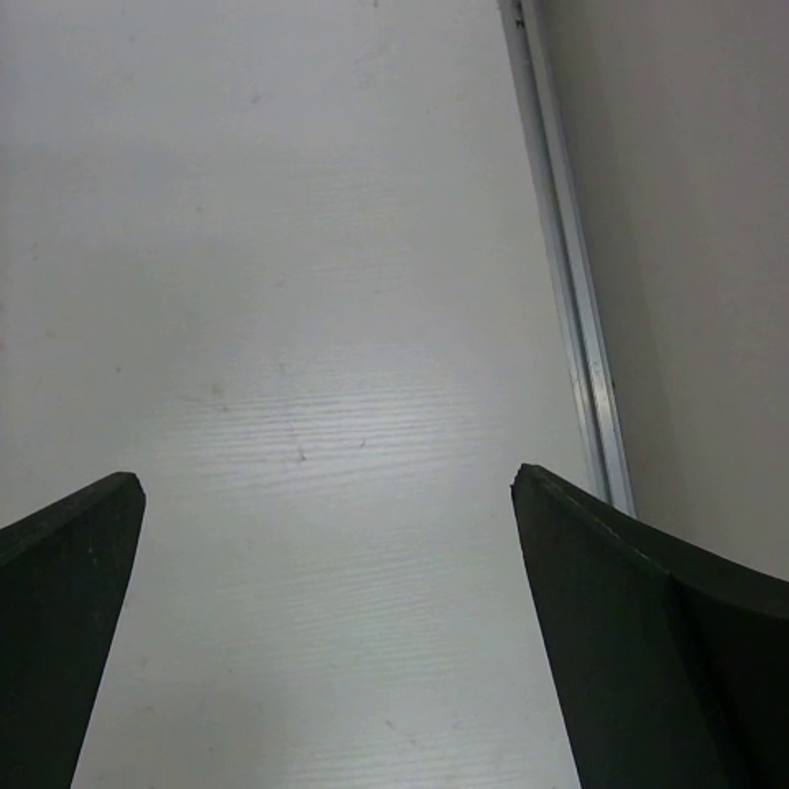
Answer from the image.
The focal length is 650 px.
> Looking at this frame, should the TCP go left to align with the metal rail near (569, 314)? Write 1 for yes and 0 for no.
0
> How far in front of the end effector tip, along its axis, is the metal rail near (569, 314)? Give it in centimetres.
24.7 cm
